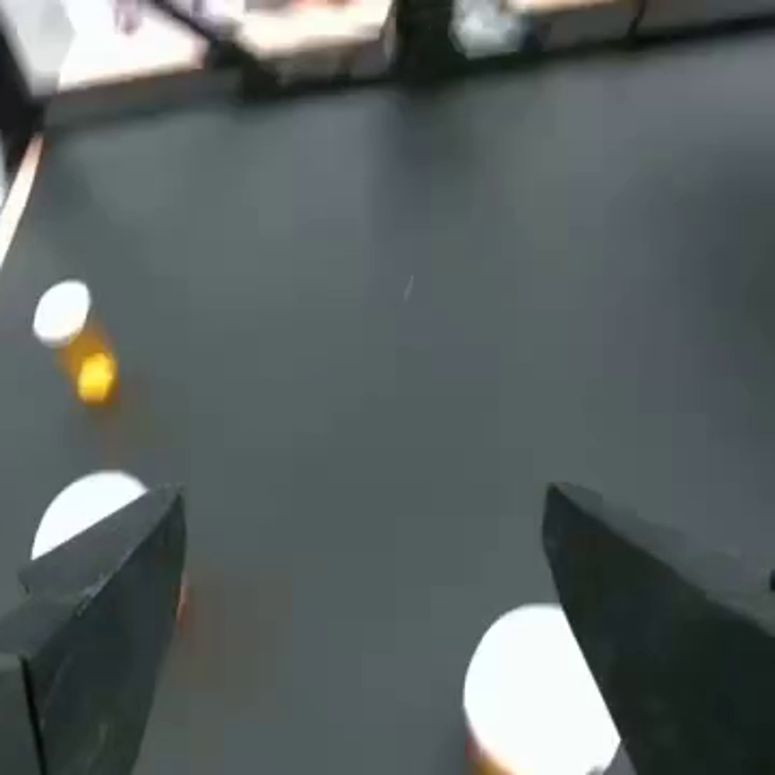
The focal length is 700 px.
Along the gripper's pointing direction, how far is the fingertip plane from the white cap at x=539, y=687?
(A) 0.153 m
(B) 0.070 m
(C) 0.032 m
(B)

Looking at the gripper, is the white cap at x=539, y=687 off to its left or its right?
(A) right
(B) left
(A)

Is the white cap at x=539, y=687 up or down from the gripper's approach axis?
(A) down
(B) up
(A)

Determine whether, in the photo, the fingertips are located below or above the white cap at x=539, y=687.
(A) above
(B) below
(A)

